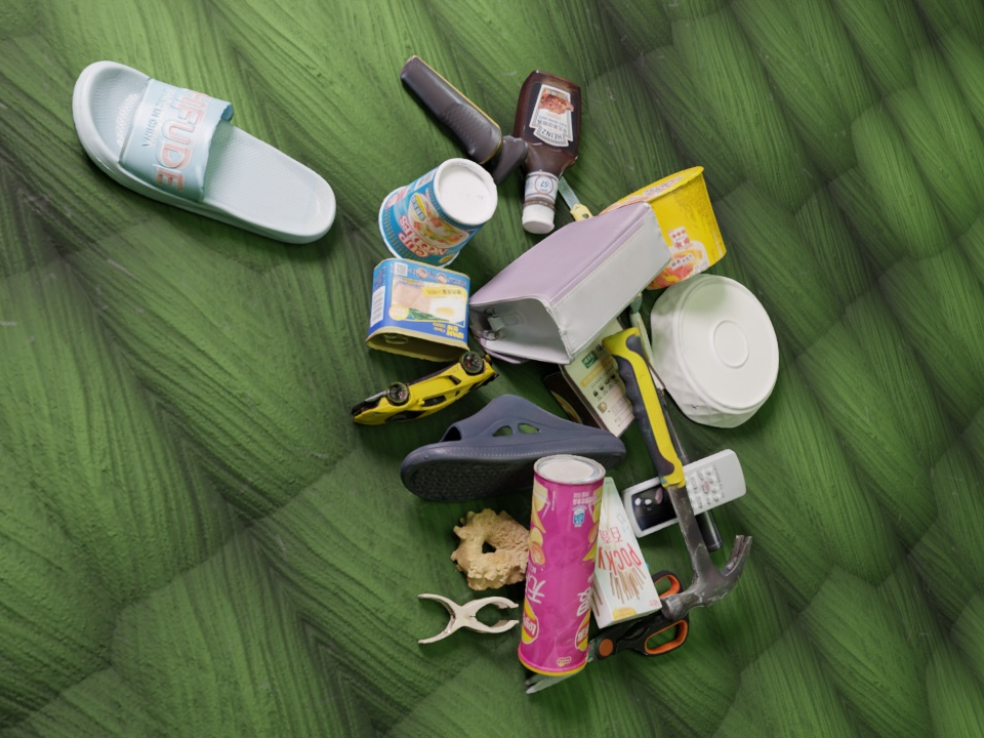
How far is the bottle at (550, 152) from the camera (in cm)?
111.2
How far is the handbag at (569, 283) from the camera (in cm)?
102.8
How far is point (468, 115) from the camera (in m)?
1.02
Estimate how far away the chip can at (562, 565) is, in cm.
92.8
